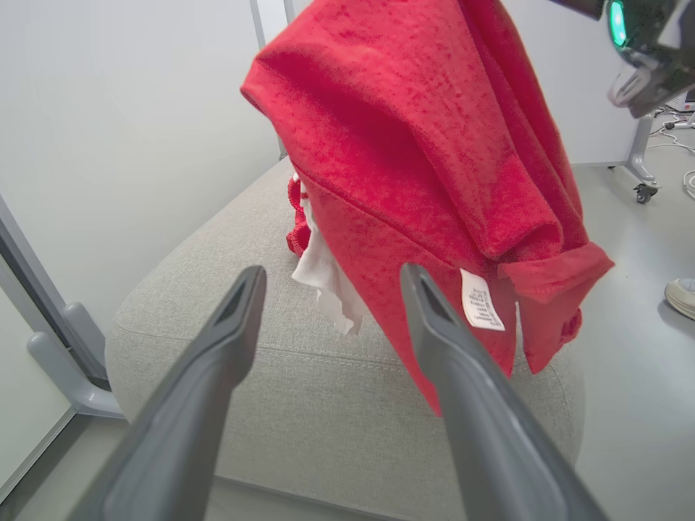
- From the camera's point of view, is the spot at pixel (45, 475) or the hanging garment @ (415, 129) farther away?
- The spot at pixel (45, 475) is farther.
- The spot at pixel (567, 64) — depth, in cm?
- The depth is 109.3 centimetres.
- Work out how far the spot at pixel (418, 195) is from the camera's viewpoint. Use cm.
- Close to 14.6 centimetres.
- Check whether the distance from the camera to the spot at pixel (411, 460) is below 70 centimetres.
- Yes.
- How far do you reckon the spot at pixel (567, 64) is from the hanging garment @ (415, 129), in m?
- Approximately 1.305 metres.
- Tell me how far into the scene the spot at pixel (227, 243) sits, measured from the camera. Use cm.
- About 50.1 centimetres from the camera.
